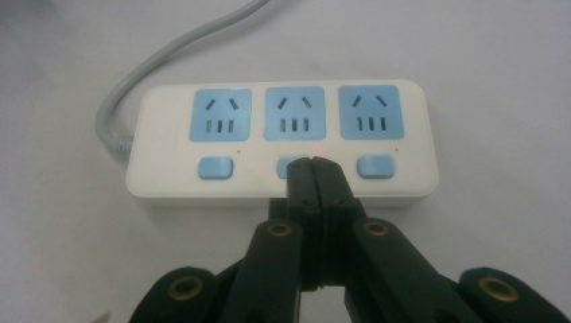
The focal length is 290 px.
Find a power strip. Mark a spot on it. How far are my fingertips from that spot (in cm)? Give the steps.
Where the fingertips would meet: pixel (308, 178), depth ≈ 11.2 cm
Power strip: pixel (222, 133), depth ≈ 16.3 cm
Forward = object depth - fingertip depth = 16.3 - 11.2 = 5.1 cm
Right of the fingertips ≈ -4.3 cm
Down from the fingertips ≈ -2.2 cm
Distance = √(forward² + right² + down²) = √(5.1² + (-4.3)² + (-2.2)²) = 7.0 cm
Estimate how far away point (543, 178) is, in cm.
17.4
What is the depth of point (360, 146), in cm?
15.6
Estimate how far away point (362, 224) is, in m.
0.073
